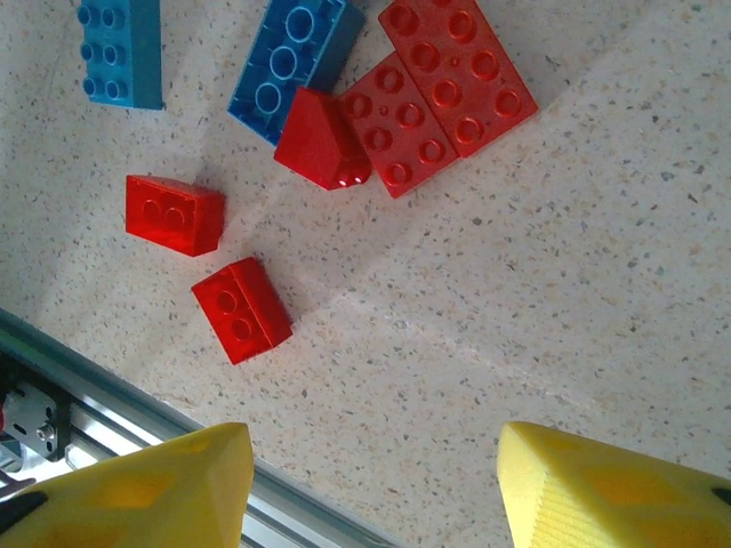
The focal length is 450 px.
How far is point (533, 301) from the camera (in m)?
0.193
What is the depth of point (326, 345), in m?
0.241
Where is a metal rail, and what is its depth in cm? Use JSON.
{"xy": [69, 377], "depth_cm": 34.2}
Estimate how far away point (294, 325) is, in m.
0.246
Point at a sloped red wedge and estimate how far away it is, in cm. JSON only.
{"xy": [322, 143], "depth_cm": 17.7}
